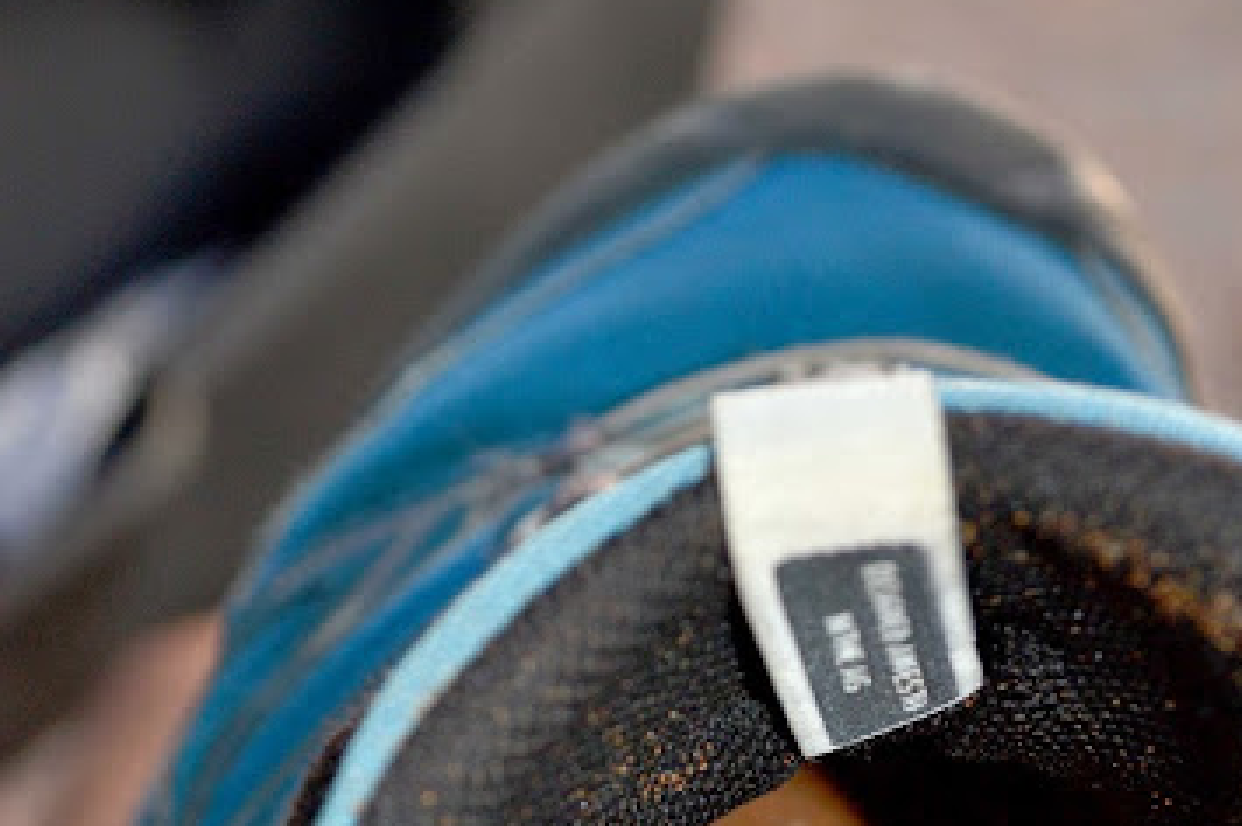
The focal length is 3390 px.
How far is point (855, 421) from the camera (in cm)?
26.7
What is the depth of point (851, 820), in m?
0.339
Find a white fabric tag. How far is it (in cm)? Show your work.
Position in the image: (848, 551)
Opposite edges: (813, 379), (886, 733)
Size in the image = √((886 − 813)² + (733 − 379)²) = 361 px
Real size ≈ 2.9 cm
Depth = focal length × real size / size in the image = 3390 × 2.9 / 361 = 27.2 cm
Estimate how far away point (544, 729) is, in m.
0.265
